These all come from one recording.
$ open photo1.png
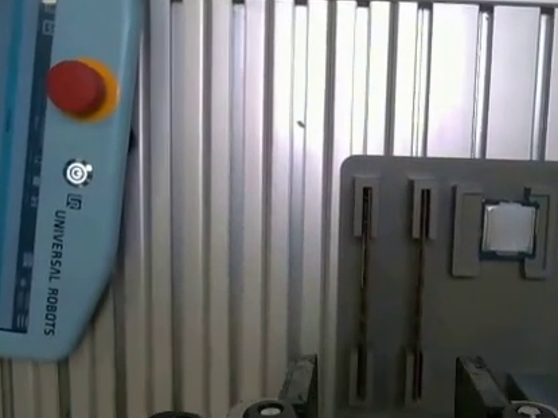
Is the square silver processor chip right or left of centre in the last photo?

Right.

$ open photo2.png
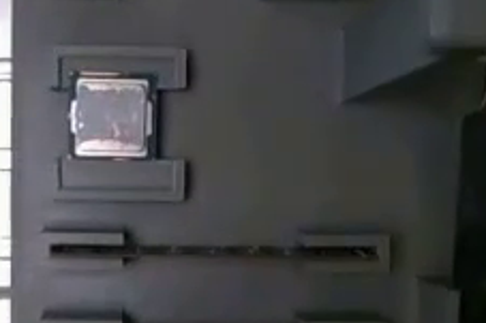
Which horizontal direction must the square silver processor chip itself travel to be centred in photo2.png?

Right.

